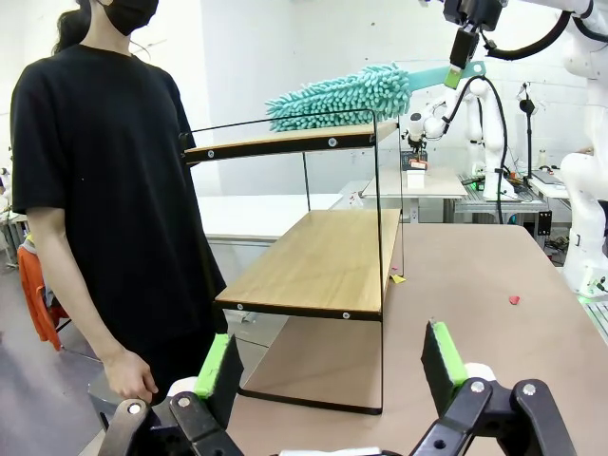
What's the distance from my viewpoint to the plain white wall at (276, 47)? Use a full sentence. From where the picture was taken, the plain white wall at (276, 47) is about 2.816m away.
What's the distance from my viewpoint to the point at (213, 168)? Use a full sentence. From where the picture was taken, the point at (213, 168) is about 1.995m away.
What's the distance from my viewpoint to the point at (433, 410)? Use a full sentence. From where the picture was taken, the point at (433, 410) is about 0.383m away.
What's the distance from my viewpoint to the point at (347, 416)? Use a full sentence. From where the picture was taken, the point at (347, 416) is about 0.397m away.
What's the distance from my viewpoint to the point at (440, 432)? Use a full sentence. From where the picture was taken, the point at (440, 432) is about 0.074m away.
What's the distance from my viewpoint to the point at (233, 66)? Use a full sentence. From where the picture was taken, the point at (233, 66) is about 2.110m away.
